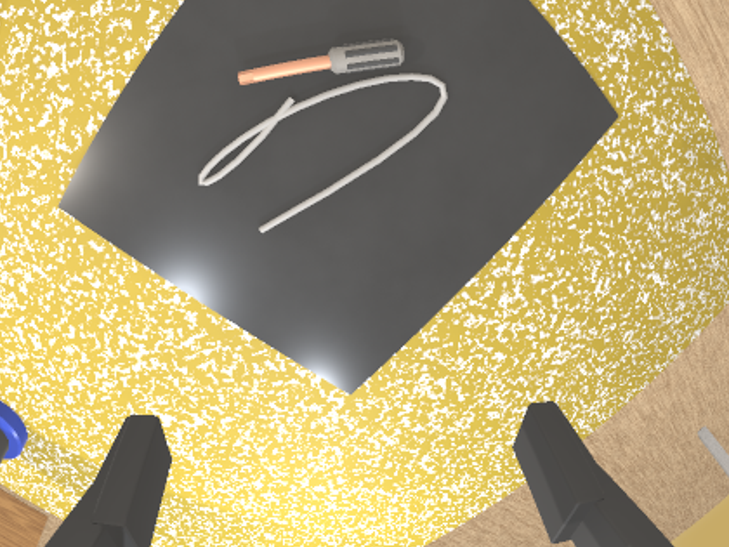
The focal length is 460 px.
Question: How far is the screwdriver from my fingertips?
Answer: 24.5 centimetres

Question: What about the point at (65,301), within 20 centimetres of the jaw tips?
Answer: No

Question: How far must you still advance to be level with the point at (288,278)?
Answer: 24.5 centimetres

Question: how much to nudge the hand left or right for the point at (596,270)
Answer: Right 26.7 centimetres

